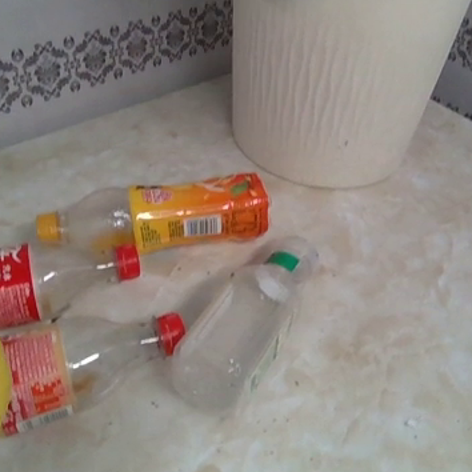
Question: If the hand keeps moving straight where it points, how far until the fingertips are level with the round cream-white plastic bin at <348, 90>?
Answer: About 16.7 in.

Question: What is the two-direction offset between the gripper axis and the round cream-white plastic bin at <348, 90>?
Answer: It's 3.3 in right and 3.1 in down.

